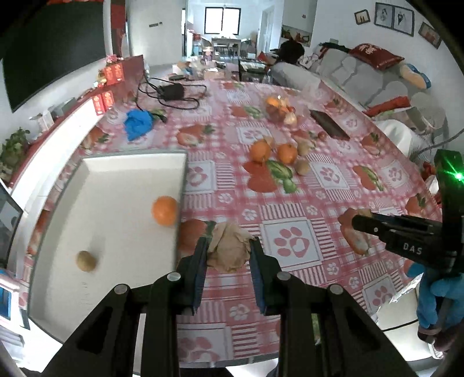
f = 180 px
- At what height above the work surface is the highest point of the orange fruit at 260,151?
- About 1.3 in
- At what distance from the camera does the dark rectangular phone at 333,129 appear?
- About 16.4 in
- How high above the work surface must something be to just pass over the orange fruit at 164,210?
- About 1.3 in
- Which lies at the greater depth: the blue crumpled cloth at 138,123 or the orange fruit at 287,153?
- The blue crumpled cloth
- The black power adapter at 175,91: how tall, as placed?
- About 1.7 in
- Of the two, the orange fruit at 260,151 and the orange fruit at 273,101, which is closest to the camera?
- The orange fruit at 260,151
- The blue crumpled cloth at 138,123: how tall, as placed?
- About 1.2 in
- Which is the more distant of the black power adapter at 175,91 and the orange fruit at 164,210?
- The black power adapter
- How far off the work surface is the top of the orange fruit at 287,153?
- About 1.1 in
